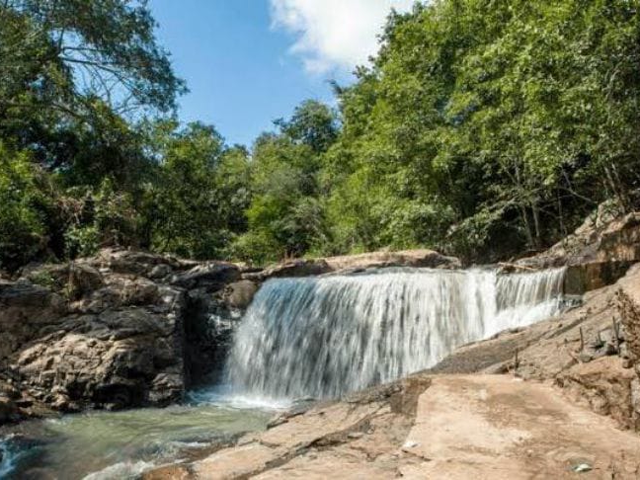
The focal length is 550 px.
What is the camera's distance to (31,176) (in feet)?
47.9

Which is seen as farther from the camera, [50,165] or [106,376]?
[50,165]

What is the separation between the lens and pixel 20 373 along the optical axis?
32.5ft

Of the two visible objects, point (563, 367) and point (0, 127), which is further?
point (0, 127)

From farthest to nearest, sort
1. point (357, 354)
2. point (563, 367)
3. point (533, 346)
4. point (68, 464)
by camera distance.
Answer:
point (357, 354), point (68, 464), point (533, 346), point (563, 367)

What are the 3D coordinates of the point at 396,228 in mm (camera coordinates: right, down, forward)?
(2674, -396, 19317)

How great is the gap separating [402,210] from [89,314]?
440 inches

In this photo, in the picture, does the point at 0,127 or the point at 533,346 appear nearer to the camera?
the point at 533,346

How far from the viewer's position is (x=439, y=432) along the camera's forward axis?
3.47 meters

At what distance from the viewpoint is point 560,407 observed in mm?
3849

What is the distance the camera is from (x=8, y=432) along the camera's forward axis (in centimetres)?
785

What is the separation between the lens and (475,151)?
17.5 metres

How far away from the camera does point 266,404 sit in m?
10.6

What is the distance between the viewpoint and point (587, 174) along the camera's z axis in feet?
43.5

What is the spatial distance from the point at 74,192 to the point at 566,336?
14.1 meters

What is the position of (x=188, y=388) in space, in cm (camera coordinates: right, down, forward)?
(-275, 310, 1152)

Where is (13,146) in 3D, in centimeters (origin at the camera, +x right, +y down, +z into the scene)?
(-952, -290, 1714)

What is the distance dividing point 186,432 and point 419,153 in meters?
13.4

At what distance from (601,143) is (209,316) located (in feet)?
29.8

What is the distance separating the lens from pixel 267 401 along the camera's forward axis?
36.1ft

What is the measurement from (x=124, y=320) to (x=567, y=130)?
368 inches

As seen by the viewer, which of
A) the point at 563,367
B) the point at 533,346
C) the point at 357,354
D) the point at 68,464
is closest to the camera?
the point at 563,367

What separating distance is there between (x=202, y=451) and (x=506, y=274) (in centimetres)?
699
